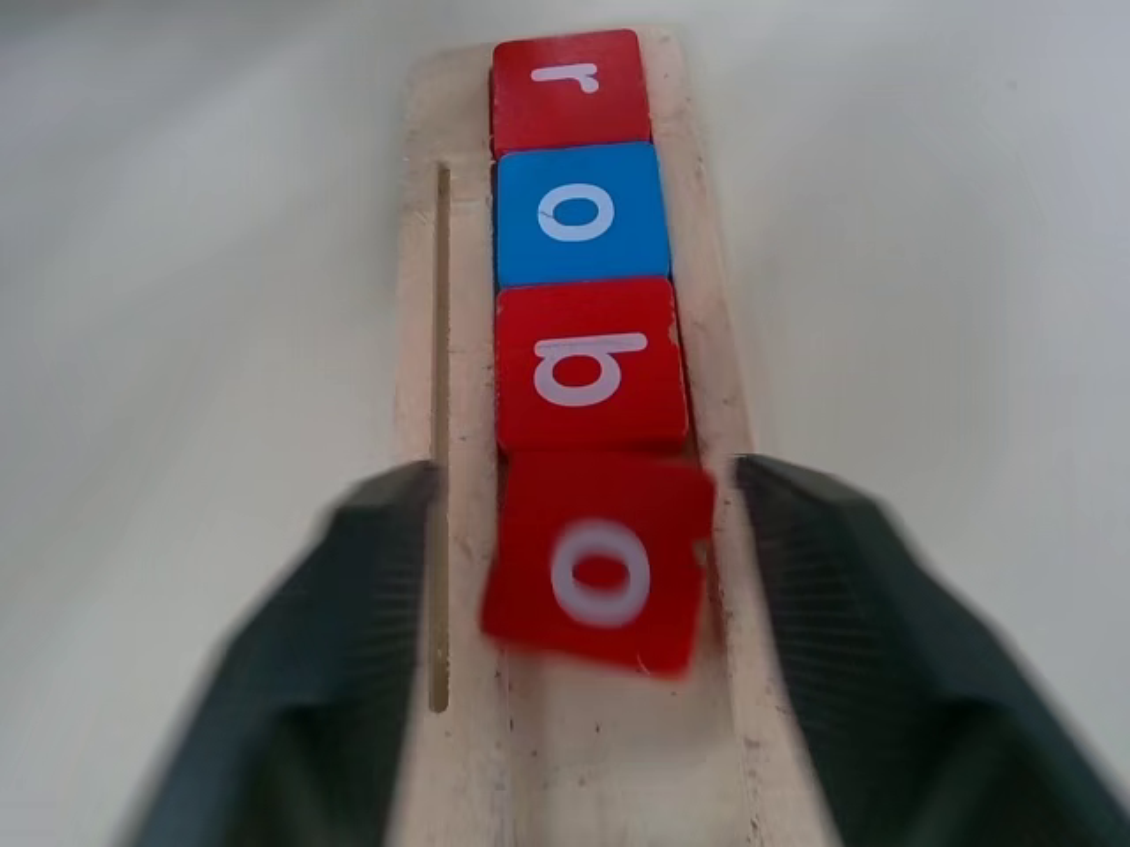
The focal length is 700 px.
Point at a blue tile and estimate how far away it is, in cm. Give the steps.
Location: (578, 210)
Edges: (496, 221), (663, 207)
Span in the image = sqrt((663 - 496)^2 + (221 - 207)^2) = 168 px
Real span ≈ 3.1 cm
Distance from the camera = focal length * real span / span in the image = 700 * 3.1 / 168 = 12.9 cm
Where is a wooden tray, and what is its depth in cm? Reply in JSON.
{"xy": [532, 750], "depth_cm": 10.1}
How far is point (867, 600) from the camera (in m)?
0.068
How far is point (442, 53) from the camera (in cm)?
15.6
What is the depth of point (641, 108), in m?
0.138
